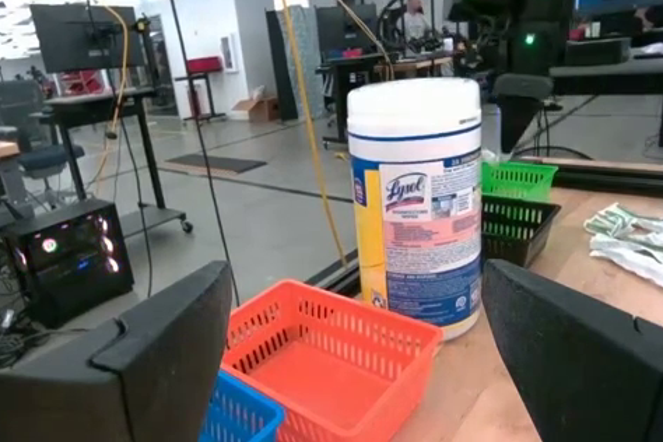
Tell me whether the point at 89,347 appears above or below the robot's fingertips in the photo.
below
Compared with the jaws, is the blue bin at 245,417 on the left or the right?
left
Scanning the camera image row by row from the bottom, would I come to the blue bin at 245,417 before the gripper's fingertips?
yes
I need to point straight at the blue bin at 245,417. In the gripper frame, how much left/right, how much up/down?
5.1 cm left and 16.1 cm down
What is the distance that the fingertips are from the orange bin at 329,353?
29.2 cm
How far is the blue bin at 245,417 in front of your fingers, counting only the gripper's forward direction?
11.2 cm
